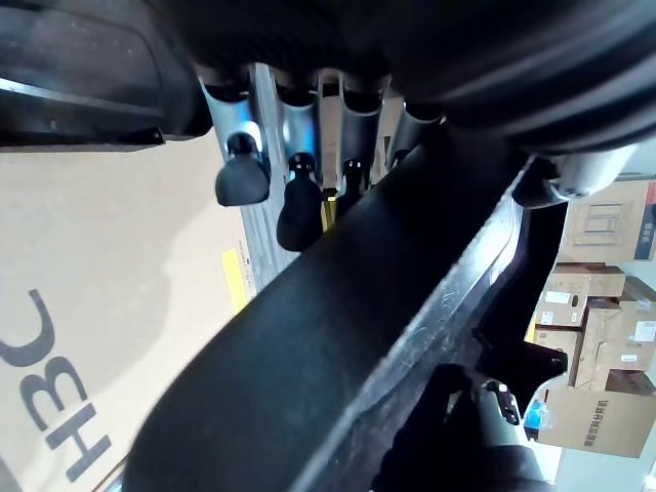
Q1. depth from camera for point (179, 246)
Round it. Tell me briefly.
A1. 0.38 m, roughly.

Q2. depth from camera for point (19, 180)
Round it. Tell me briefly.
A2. 0.23 m, roughly.

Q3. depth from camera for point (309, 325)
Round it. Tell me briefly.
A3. 0.08 m, roughly.

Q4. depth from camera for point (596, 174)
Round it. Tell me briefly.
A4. 0.08 m, roughly.

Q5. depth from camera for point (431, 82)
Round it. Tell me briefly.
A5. 0.06 m, roughly.

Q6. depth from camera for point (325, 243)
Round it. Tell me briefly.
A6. 0.08 m, roughly.

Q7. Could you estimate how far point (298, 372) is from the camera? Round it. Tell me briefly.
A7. Point (298, 372) sits about 0.07 m away.

